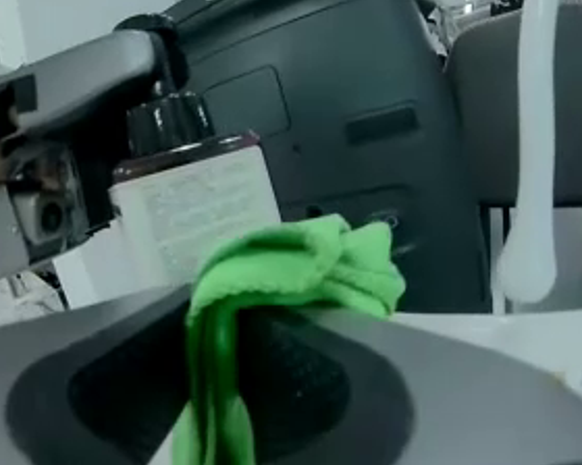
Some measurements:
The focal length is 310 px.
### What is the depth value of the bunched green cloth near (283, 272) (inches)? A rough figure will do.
4

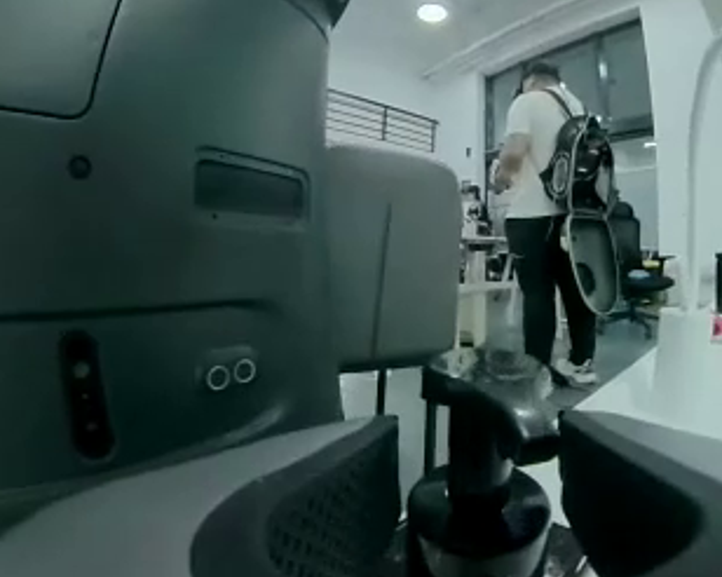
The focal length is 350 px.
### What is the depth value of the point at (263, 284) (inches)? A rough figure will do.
13

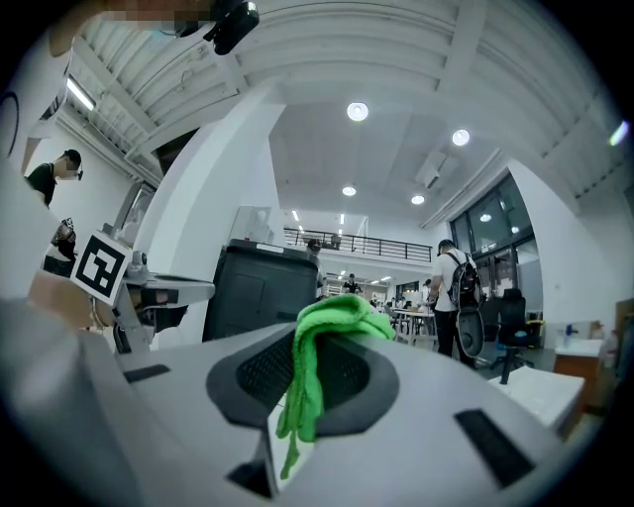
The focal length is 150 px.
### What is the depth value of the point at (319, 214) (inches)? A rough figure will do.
249

